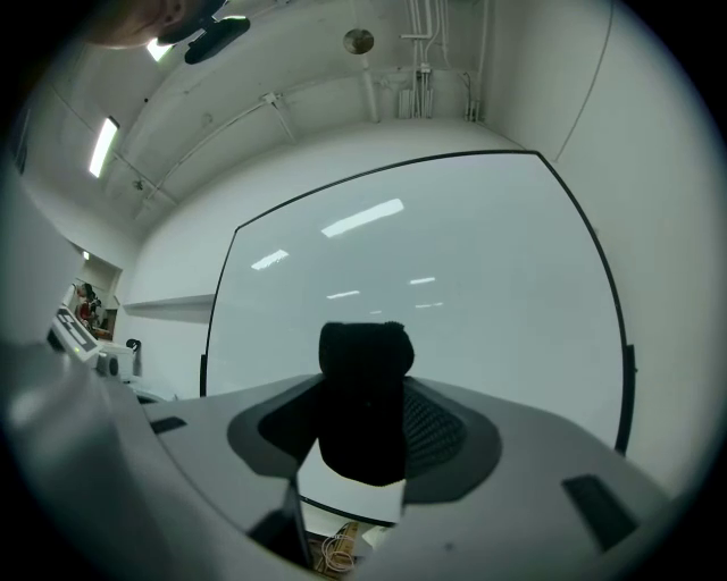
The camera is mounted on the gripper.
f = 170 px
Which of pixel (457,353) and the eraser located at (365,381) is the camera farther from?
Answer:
Pixel (457,353).
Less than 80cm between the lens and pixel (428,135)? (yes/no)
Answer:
No.
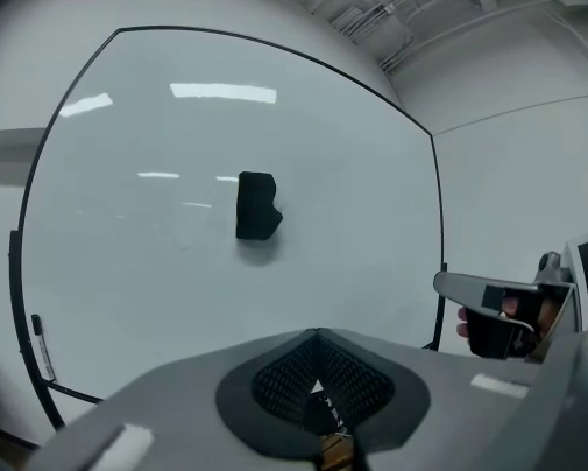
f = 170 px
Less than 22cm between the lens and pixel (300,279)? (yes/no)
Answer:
No.
